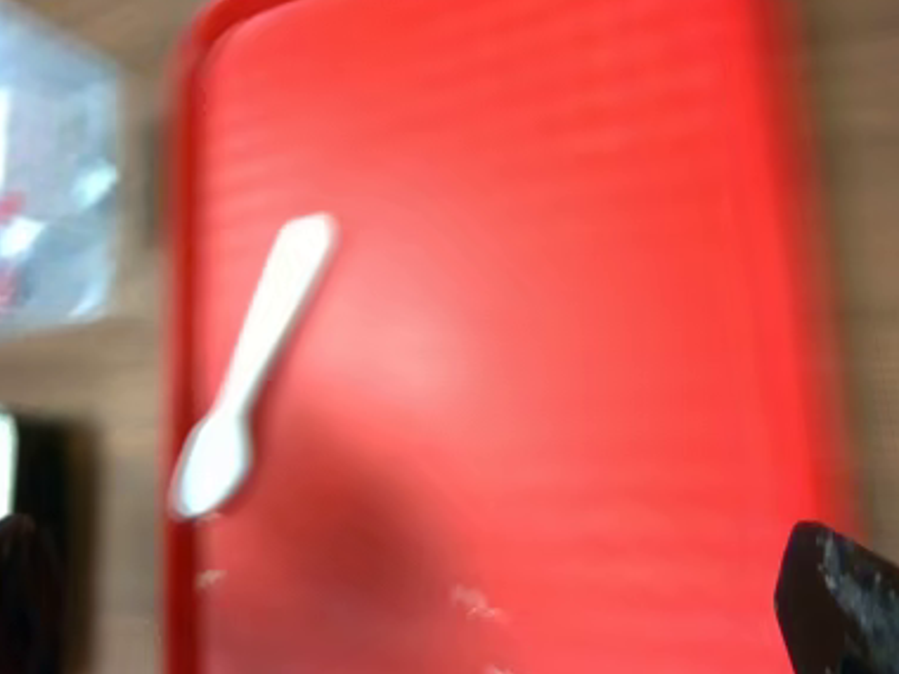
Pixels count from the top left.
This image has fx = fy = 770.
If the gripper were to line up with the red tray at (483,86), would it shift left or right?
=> right
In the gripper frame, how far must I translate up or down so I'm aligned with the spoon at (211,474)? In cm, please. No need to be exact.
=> down: 18 centimeters
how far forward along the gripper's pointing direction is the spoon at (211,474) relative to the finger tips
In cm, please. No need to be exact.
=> 23 centimeters
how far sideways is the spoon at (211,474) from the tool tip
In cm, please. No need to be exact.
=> left: 10 centimeters
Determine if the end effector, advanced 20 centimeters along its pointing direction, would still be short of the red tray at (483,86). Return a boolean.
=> true
